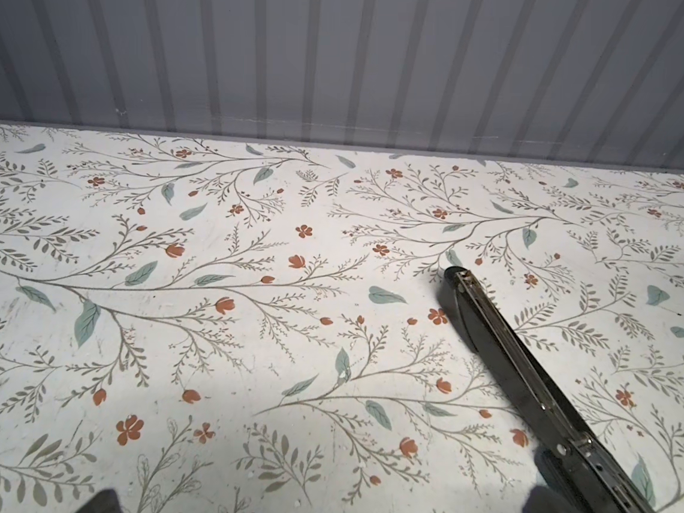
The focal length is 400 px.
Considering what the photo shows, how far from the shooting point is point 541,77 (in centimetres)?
50.9

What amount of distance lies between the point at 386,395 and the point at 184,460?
0.135 metres

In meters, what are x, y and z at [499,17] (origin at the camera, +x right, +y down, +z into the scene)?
(0.169, -0.241, 0.463)

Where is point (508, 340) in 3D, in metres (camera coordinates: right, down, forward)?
(0.117, 0.057, 0.289)

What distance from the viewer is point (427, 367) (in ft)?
0.978

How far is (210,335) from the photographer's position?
0.291 metres

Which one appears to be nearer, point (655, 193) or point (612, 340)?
point (612, 340)

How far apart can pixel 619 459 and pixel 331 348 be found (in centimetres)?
20.2

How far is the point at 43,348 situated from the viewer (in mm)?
265

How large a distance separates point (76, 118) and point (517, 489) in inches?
22.95

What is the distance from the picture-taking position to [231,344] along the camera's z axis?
0.944 ft

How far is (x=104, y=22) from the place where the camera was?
0.431 m

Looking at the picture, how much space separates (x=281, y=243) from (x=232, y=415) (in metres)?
0.160

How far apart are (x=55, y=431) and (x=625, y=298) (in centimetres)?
46.0

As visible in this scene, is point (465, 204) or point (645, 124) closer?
point (465, 204)

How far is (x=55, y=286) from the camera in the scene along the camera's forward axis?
30.2cm

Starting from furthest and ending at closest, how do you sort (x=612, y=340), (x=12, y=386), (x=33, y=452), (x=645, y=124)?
(x=645, y=124) → (x=612, y=340) → (x=12, y=386) → (x=33, y=452)

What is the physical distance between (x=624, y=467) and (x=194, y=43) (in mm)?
527

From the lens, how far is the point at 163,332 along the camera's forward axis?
0.287 meters

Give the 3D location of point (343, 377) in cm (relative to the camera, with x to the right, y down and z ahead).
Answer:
(0.0, 8.1, 28.3)

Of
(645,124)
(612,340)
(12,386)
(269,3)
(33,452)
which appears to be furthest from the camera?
(645,124)

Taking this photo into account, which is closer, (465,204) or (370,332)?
(370,332)

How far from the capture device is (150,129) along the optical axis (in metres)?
0.501
